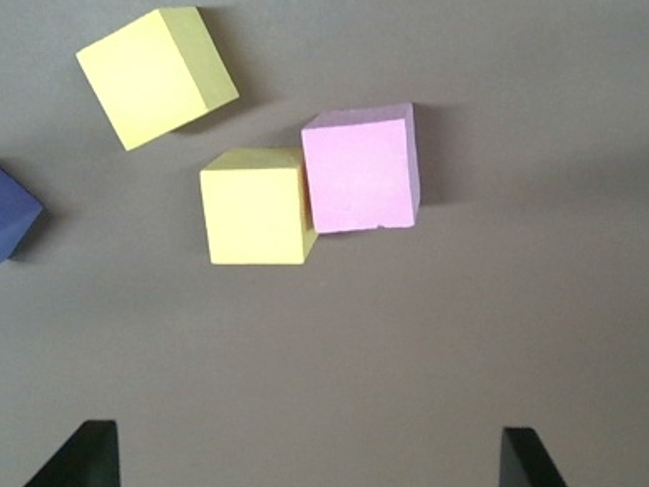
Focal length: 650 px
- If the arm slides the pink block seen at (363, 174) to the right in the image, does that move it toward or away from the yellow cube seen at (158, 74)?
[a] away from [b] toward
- [a]
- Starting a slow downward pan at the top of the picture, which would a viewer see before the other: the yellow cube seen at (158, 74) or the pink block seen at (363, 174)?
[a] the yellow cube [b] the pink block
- [a]
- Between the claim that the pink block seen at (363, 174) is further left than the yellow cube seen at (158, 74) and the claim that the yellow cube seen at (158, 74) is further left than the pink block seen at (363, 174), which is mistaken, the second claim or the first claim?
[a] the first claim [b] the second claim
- [a]
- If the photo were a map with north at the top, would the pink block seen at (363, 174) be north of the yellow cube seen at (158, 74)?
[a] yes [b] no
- [b]
